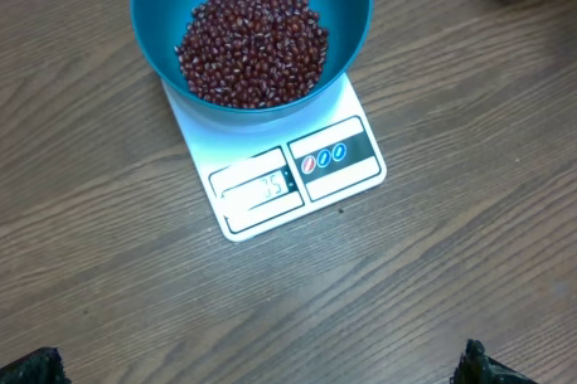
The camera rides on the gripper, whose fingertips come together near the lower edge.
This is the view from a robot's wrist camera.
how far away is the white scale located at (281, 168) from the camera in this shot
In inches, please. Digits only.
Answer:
13.9
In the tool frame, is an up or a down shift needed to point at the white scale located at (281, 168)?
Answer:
down
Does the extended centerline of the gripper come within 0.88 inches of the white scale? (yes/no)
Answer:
no
